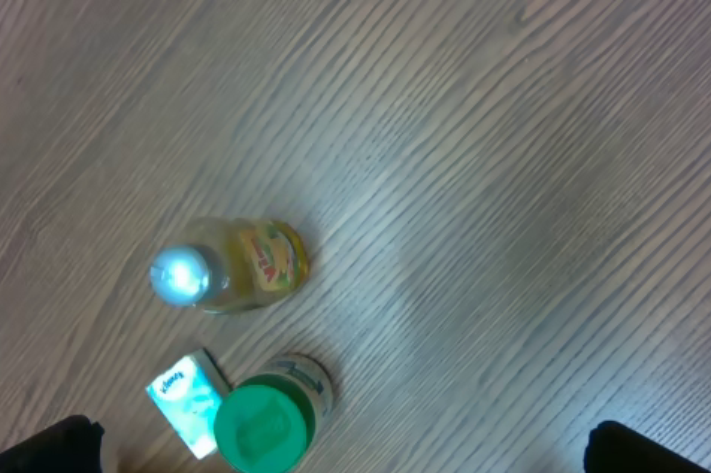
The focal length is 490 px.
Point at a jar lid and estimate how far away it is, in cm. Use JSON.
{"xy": [262, 437], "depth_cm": 32.4}
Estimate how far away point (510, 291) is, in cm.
37.2
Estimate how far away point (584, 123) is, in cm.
35.5
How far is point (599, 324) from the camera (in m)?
0.36
